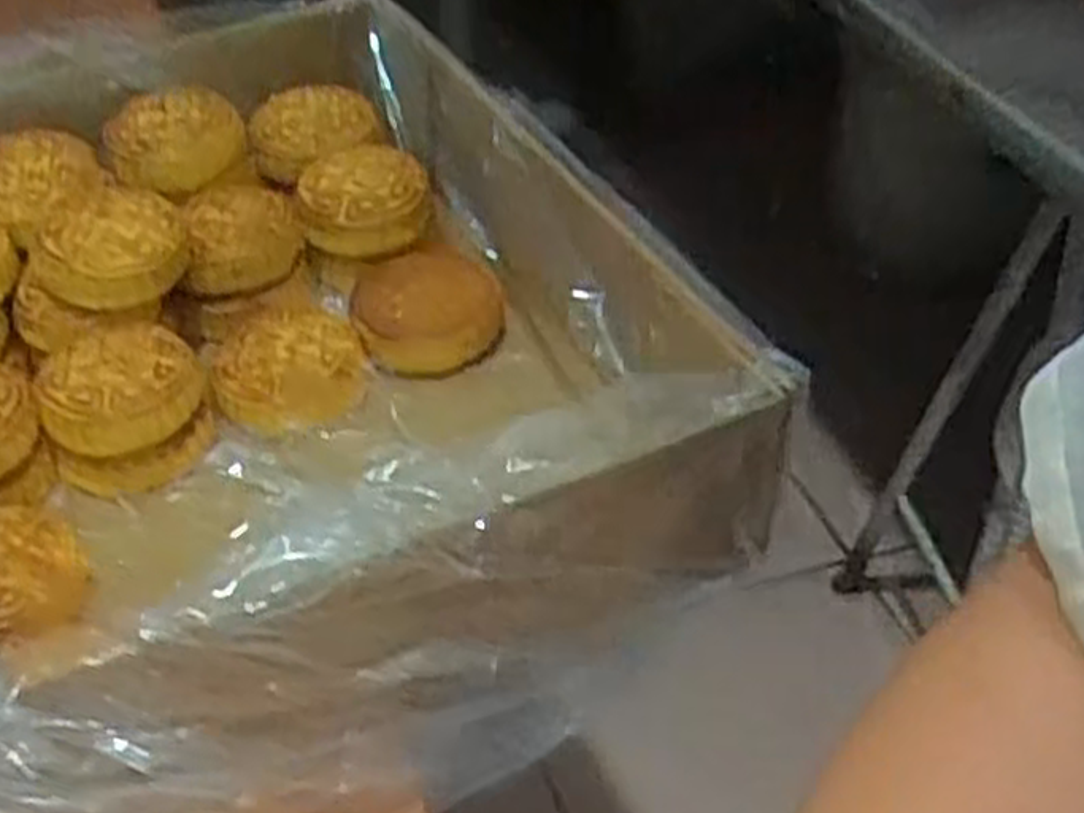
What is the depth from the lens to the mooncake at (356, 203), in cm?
63.9
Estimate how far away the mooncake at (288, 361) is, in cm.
57.8
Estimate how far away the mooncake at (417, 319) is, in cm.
61.0
